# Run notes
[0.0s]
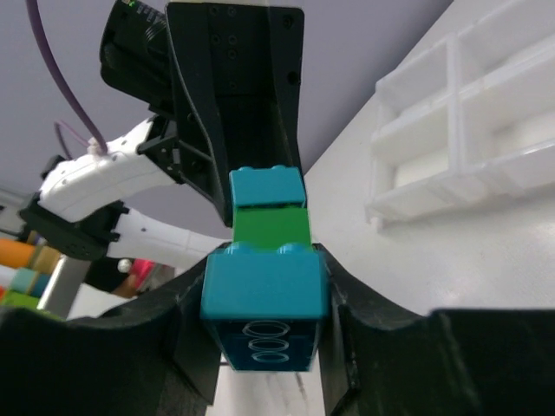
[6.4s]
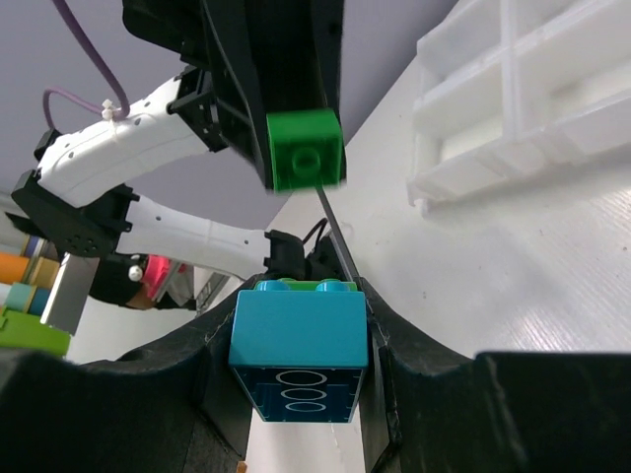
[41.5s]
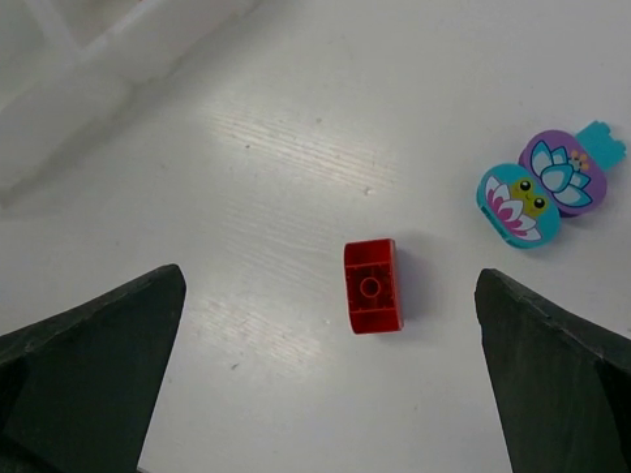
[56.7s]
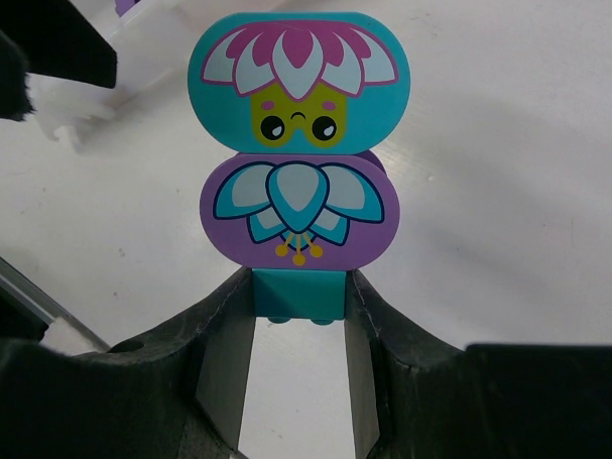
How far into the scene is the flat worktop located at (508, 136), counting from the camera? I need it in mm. Around 287 mm.
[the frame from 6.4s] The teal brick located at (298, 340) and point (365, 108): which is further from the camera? Point (365, 108).
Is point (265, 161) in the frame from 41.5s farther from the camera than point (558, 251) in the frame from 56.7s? Yes.
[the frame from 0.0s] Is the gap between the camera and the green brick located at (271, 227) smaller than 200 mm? Yes.
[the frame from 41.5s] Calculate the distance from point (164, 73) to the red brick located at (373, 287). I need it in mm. Around 268 mm.
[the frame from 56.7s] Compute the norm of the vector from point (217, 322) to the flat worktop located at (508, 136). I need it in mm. Around 273 mm.
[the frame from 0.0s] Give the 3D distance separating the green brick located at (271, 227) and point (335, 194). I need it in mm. Around 557 mm.
